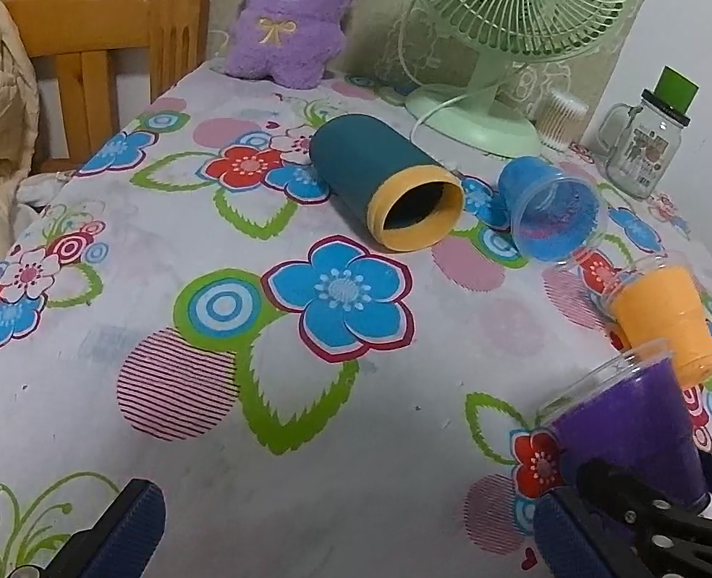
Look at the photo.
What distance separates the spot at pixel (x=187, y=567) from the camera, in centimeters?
Looks like 13.0 centimeters.
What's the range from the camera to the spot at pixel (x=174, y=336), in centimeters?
Its depth is about 20.4 centimeters.
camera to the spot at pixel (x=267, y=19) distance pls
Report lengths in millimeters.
432 millimeters or so.
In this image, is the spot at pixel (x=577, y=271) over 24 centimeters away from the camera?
yes
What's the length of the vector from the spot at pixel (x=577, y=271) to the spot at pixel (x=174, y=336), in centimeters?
approx 29.5 centimeters
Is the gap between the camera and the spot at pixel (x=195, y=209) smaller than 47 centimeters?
yes
